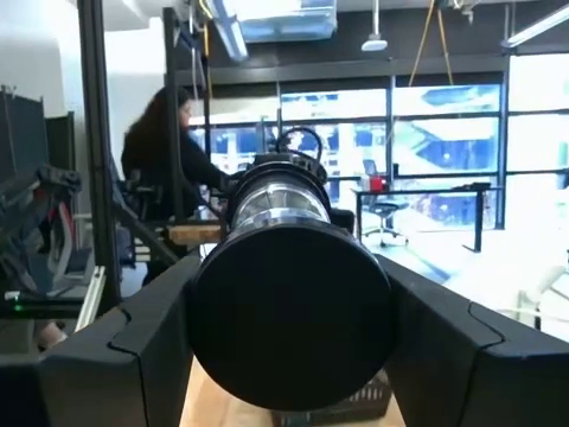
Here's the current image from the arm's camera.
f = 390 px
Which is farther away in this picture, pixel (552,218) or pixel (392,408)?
Pixel (552,218).
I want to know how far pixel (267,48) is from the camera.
4.43 m.
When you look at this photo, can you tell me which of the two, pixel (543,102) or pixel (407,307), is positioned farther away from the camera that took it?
Pixel (543,102).
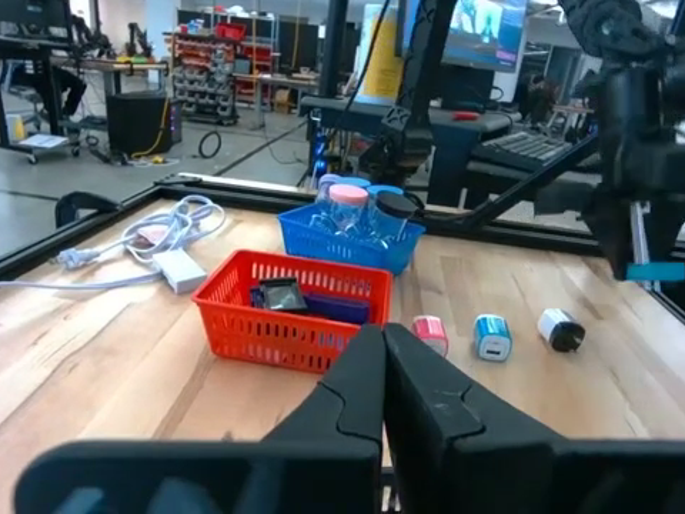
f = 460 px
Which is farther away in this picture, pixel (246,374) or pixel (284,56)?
Pixel (284,56).
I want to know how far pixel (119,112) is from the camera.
4.00 m.
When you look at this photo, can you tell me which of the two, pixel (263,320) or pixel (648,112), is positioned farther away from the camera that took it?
Pixel (648,112).
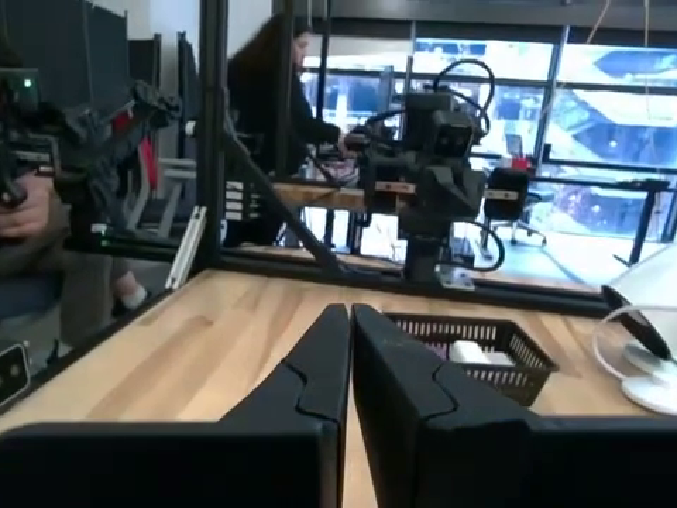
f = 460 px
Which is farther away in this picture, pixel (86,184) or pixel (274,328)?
Pixel (86,184).
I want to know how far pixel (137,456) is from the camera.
0.03 m.
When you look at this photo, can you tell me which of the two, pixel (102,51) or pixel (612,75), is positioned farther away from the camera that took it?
Pixel (612,75).
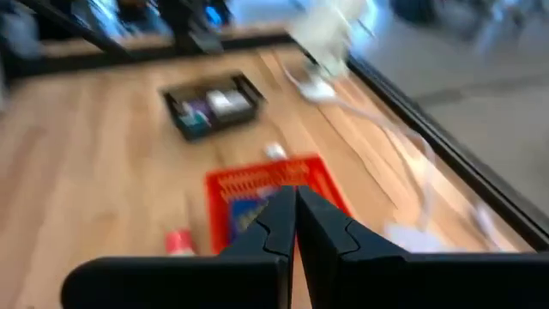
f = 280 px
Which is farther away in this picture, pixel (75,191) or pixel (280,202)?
Pixel (75,191).
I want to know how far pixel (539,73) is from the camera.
2.44 m.
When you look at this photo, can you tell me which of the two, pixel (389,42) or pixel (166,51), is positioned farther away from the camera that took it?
Pixel (389,42).
